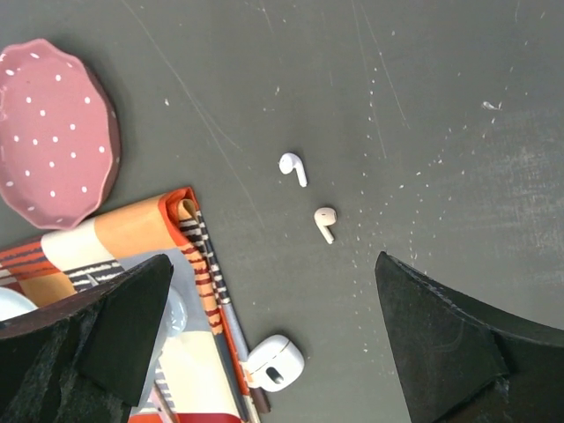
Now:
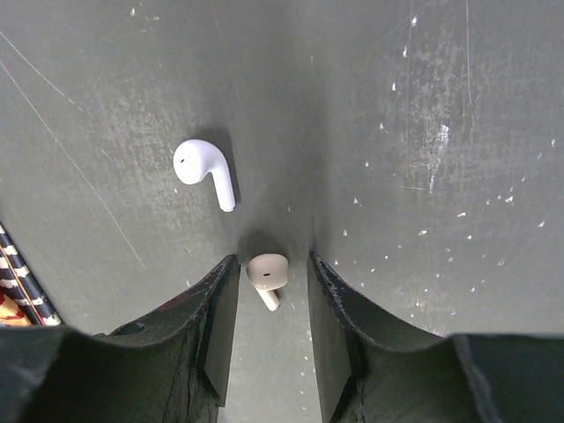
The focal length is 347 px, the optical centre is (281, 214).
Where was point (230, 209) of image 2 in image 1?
[304, 185]
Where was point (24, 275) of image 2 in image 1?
[206, 239]
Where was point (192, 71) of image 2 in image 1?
[286, 127]
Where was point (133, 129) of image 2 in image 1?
[262, 155]
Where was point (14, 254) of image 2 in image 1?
[204, 227]
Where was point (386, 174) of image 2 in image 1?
[375, 157]
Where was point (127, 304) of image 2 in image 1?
[254, 253]
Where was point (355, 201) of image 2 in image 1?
[364, 174]
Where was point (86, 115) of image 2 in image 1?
[243, 152]
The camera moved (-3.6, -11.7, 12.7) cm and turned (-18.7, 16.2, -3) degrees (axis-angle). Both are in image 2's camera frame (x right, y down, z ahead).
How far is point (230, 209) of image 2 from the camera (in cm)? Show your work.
Same point in image 1: (304, 185)
Lens distortion: small
Corrected for the turn = (304, 185) rotated by (18.7, -16.2, 3) degrees = (206, 59)
Shift in y = 59 - 209 = -150 px
Pixels from centre = 59 - 214 = -155 px
Depth = (focal length * move down - pixels from centre * move ahead) / shift = (347 * (-11.7) - (-155) * 12.7) / (-150) = (-4059.9 - (-1968.5)) / (-150) = -2091.4 / (-150) = 13.9 cm
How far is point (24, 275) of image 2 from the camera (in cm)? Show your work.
Same point in image 1: (206, 239)
Lens distortion: small
Corrected for the turn = (206, 239) rotated by (18.7, -16.2, 3) degrees = (90, 112)
Shift in y = 112 - 275 = -163 px
Pixels from centre = 112 - 214 = -102 px
Depth = (focal length * move down - pixels from centre * move ahead) / shift = (347 * (-11.7) - (-102) * 12.7) / (-163) = (-4059.9 - (-1295.4)) / (-163) = -2764.5 / (-163) = 17.0 cm
